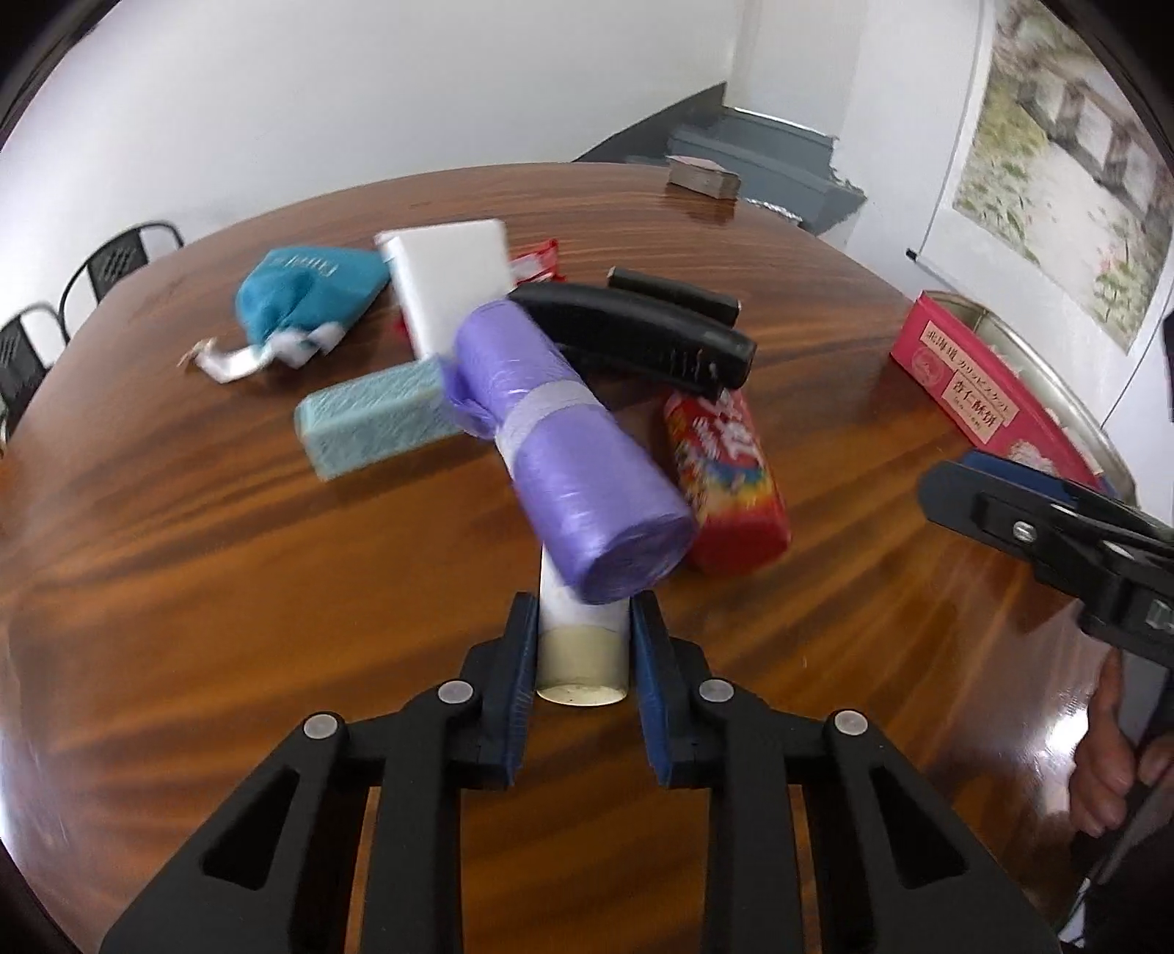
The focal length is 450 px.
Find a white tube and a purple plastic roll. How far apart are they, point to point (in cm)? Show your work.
White tube: pixel (584, 646), depth ~ 9.6 cm
Purple plastic roll: pixel (580, 456), depth ~ 10.1 cm
Difference across the image ~ 4.3 cm
Depth difference = 10.1 - 9.6 = 0.5 cm
Straight-line distance = sqrt(difference across the image**2 + depth difference**2) = sqrt(4.3**2 + 0.5**2) = 4.3 cm
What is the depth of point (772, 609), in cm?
14.0
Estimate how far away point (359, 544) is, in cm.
14.3
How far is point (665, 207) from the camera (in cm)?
44.9
